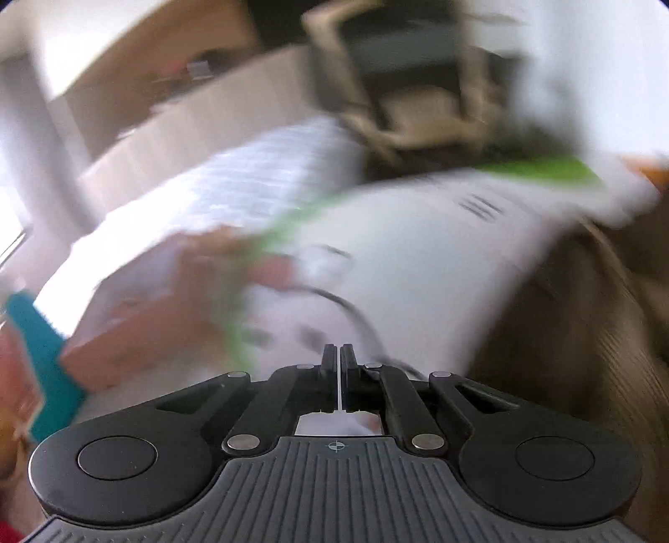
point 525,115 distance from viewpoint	1.241 m
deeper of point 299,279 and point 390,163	point 390,163
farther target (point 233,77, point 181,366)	point 233,77
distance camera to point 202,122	1.142 m
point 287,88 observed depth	1.058 m
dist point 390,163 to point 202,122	0.837 m
